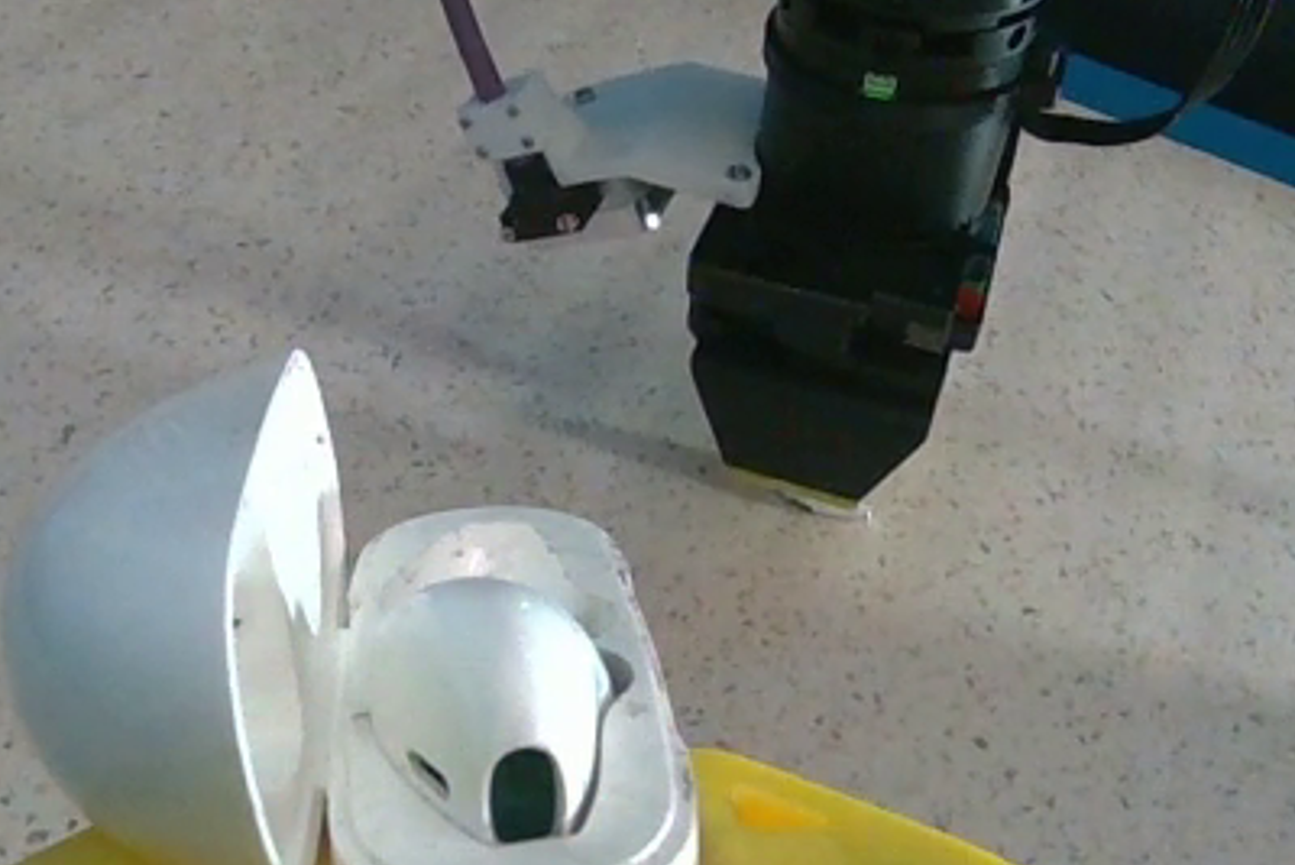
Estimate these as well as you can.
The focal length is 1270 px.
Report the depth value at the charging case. 2.4 inches.
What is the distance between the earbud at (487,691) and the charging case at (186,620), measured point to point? 0.6 inches.
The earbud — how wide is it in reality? 0.6 inches.
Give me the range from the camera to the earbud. 2.6 inches.
